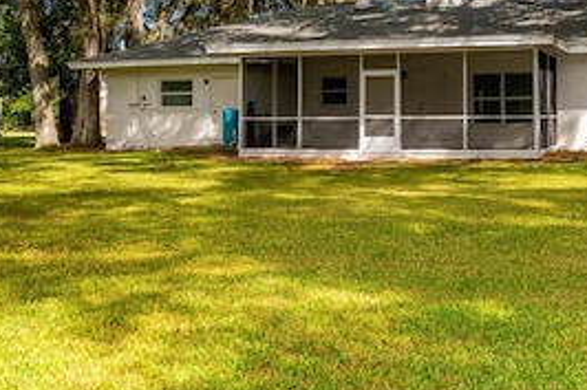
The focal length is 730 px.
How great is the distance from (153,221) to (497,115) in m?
10.8

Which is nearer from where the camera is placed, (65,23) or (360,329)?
(360,329)

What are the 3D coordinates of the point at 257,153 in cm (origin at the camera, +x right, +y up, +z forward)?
(-80, 104, 1793)

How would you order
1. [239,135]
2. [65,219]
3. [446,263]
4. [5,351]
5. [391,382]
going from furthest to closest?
[239,135] > [65,219] > [446,263] > [5,351] > [391,382]

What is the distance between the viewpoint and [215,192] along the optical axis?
422 inches

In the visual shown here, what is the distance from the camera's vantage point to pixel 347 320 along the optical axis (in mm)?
4157

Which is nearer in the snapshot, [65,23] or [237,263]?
[237,263]

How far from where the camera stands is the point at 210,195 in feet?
34.3

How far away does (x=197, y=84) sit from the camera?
21101 mm

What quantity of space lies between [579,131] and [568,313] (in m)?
14.1

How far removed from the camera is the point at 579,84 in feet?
54.9

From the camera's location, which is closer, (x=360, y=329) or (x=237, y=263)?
(x=360, y=329)

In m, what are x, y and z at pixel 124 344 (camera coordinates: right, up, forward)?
(-0.82, -0.74, 3.94)

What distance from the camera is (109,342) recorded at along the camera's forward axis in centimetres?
400

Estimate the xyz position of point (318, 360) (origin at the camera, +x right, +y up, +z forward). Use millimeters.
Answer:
(136, -766, 3540)

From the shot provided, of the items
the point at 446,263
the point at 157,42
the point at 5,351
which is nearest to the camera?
the point at 5,351

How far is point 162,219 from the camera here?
830 centimetres

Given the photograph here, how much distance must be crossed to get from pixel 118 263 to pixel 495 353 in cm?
346

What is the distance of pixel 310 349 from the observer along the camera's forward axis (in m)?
3.71

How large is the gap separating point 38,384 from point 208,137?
17904 millimetres

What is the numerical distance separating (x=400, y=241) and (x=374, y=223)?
107cm

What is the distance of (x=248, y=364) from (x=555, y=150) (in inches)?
580

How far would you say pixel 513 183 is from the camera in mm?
10947
